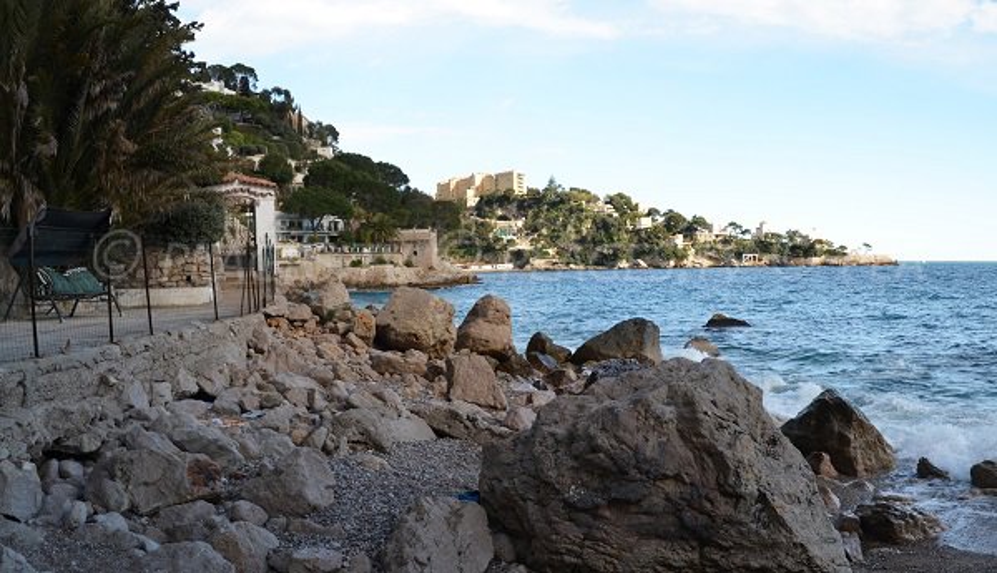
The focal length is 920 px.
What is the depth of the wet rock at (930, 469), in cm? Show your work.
Edges: (915, 472), (948, 473)
Physical span ≈ 40.2 cm
Span in the image = √((948 − 915)² + (473 − 472)²) = 33 px
Depth = focal length × physical span / span in the image = 920 × 40.2 / 33 = 1120.7 cm
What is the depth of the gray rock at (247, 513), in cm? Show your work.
Edges: (227, 507), (268, 517)
Physical span ≈ 28.4 cm
Span in the image = √((268 − 227)² + (517 − 507)²) = 42 px
Depth = focal length × physical span / span in the image = 920 × 28.4 / 42 = 622.1 cm
